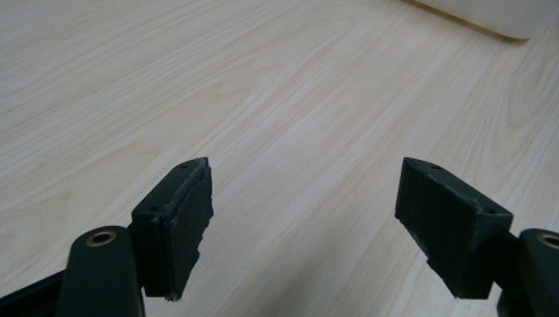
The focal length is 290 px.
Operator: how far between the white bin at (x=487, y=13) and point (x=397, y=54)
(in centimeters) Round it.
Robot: approximately 10cm
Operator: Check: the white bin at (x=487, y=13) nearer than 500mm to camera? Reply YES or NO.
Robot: YES
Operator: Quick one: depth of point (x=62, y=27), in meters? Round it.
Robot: approximately 0.25m
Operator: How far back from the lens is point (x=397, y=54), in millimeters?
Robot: approximately 248mm
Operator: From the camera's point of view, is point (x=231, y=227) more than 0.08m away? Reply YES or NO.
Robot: YES
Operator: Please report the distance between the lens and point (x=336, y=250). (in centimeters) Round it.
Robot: approximately 15cm
